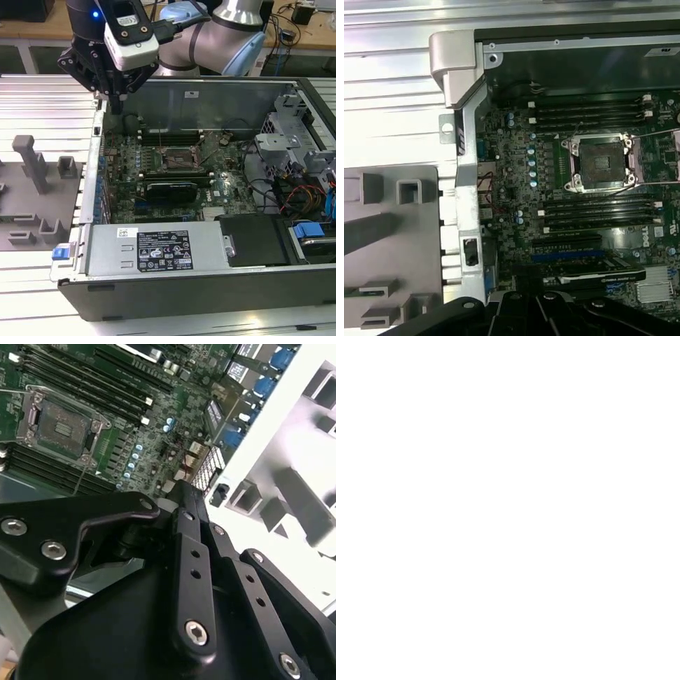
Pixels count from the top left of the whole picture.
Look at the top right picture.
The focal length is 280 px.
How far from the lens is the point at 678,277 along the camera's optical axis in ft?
1.167

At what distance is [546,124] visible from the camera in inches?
14.19

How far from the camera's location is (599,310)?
0.339ft

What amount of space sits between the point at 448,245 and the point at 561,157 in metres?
0.189

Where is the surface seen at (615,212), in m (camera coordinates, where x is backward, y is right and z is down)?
(-0.356, 0.134, 0.057)

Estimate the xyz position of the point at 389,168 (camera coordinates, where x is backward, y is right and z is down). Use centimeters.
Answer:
(-36.9, -16.3, 0.1)

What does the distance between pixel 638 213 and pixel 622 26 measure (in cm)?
23.3

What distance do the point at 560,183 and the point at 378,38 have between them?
1.047 ft

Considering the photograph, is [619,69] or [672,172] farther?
[672,172]

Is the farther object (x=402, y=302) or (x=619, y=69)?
(x=402, y=302)

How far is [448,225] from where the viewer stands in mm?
371

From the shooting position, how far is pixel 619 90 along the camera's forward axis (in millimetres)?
361

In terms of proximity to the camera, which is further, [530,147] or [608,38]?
[530,147]

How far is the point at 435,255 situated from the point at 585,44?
30.3cm

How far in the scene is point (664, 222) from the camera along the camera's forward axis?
1.179 feet

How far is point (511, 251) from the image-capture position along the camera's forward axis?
0.353m

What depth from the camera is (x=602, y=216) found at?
0.356 m

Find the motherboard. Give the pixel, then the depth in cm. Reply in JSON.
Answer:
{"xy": [518, 175], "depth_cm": 35.8}
